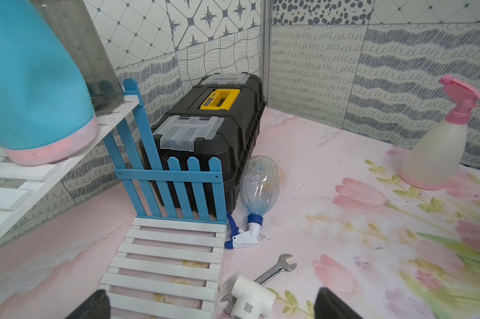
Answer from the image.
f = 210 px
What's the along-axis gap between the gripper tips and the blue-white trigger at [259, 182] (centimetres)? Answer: 33.2cm
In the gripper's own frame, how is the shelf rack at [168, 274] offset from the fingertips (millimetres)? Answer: Left: 77mm, down: 225mm and forward: 207mm
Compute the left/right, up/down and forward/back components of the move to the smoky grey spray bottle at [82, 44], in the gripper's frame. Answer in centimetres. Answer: Left: 13.8cm, up: 10.7cm and forward: 20.2cm
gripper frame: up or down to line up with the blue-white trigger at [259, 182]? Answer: Down
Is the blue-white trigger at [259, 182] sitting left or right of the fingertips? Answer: Right
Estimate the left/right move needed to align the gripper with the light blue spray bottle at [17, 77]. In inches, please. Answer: Left: 5.8in
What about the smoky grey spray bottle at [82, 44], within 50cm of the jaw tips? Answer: Yes
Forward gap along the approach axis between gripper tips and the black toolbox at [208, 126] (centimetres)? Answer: 35.4cm
